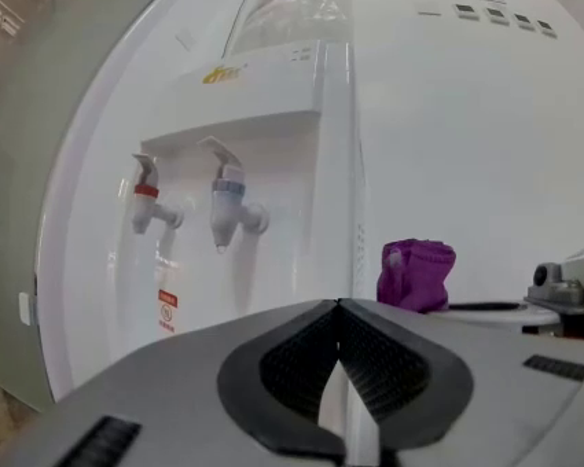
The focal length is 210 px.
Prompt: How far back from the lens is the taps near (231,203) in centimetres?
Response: 15.6 cm

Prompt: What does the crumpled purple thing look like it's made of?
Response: Cloth or fabric

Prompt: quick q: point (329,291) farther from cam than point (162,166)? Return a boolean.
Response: false

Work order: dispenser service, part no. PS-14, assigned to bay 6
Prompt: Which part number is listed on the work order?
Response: PS-14

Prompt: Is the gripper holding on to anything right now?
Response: No, nothing

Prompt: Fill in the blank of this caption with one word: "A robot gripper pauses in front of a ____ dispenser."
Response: water

